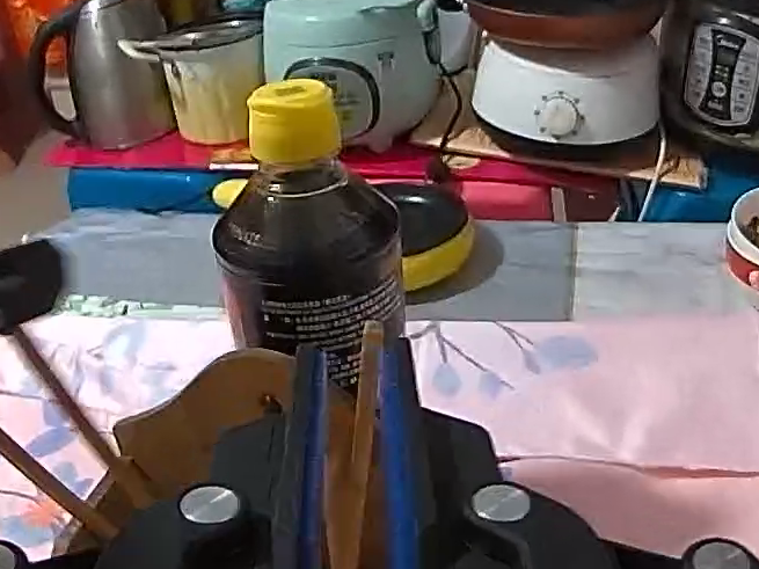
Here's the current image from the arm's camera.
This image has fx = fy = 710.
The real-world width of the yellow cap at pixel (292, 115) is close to 0.033 m.
